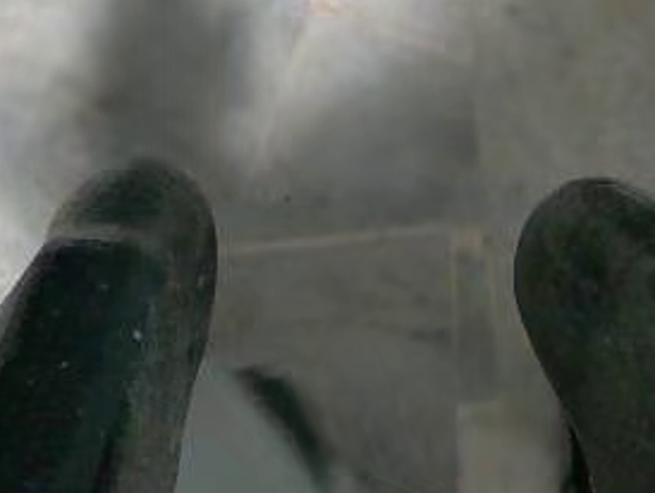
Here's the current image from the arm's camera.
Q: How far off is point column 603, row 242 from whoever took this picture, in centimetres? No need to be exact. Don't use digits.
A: Nine centimetres.
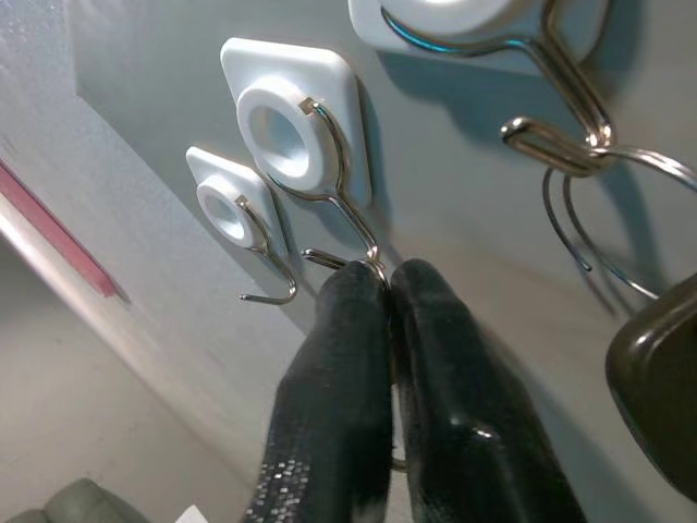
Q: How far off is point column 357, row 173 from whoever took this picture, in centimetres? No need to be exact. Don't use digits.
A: Eleven centimetres.
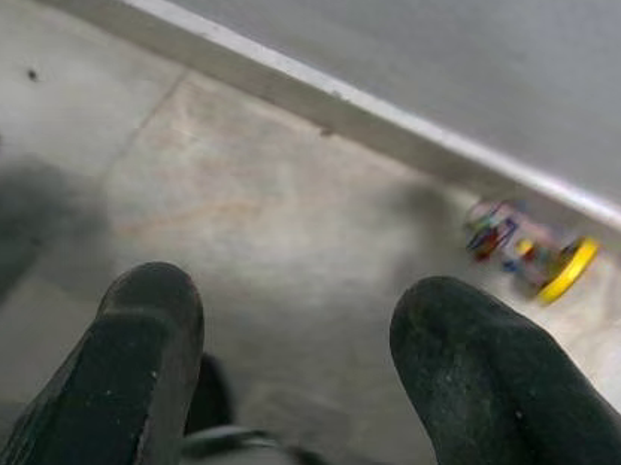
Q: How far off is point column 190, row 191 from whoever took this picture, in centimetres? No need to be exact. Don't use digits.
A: Sixty-seven centimetres.
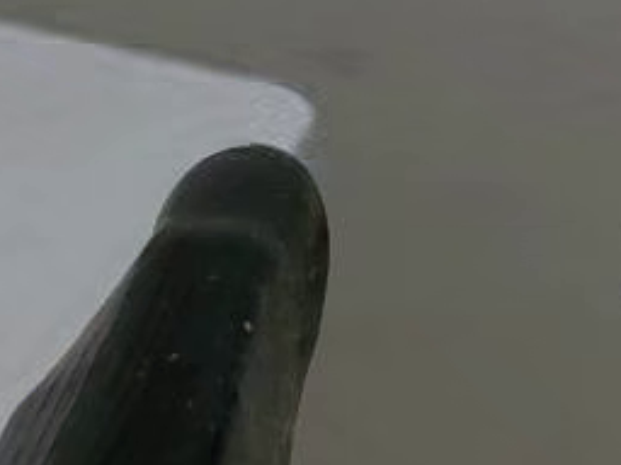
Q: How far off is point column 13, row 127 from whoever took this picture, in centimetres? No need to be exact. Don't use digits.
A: Thirty-six centimetres.
